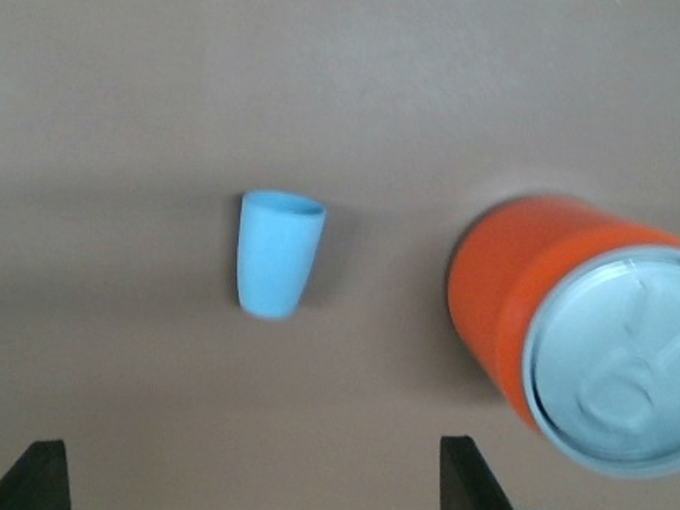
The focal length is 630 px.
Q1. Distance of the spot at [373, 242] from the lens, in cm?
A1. 63.6 centimeters.

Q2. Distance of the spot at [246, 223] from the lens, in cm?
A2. 59.4 centimeters.

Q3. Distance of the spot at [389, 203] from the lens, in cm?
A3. 62.8 centimeters.

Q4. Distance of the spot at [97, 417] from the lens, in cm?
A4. 66.5 centimeters.

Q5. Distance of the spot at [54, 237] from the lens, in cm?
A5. 62.1 centimeters.

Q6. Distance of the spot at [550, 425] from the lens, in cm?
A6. 46.6 centimeters.

